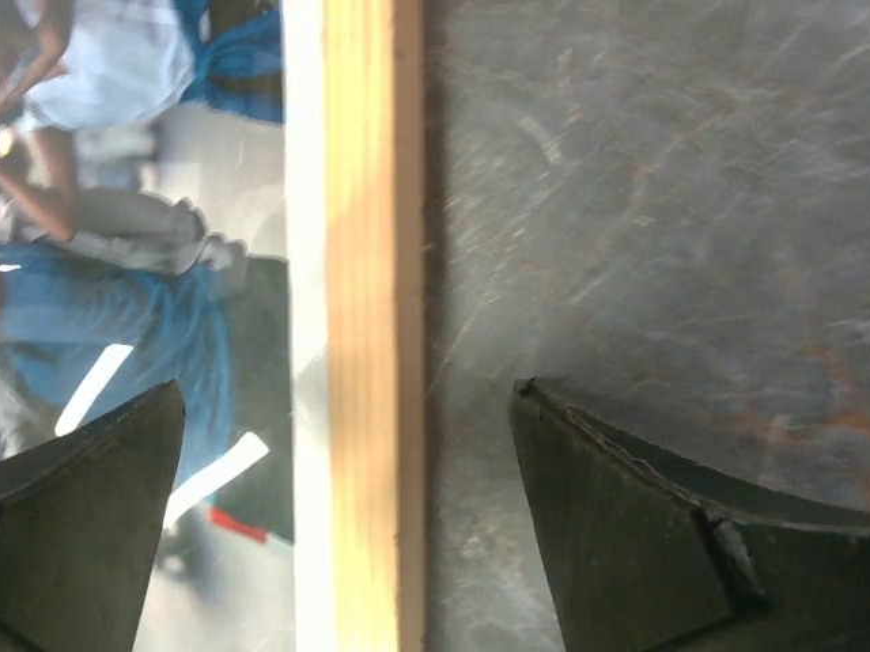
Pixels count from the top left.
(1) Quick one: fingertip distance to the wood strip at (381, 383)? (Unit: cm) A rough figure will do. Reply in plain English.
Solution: Distance from the fingertips to the wood strip at (381, 383): 2 cm.
